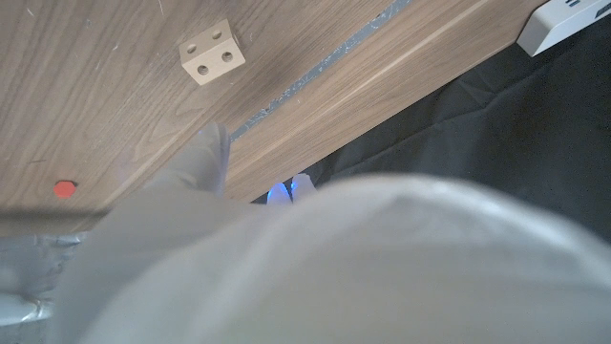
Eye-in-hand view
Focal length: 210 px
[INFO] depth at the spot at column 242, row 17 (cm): 22.6
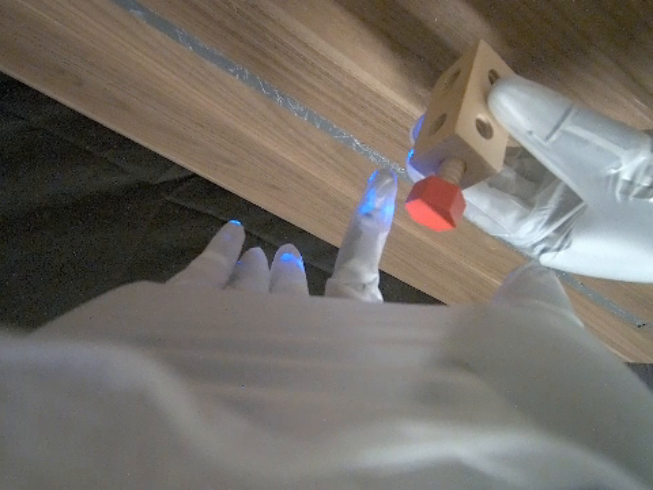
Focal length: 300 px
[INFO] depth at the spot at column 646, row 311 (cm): 51.2
